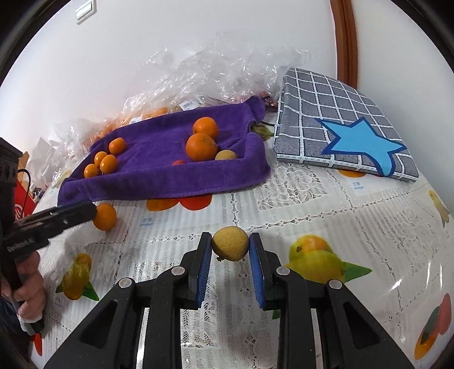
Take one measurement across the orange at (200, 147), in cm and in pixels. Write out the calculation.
True size ≈ 4.0 cm
Edge pixels: (185, 147), (216, 147)
Apparent size = 216 - 185 = 31 px
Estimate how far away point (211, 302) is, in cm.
10.9
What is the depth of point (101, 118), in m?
0.451
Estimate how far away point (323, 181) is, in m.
0.181
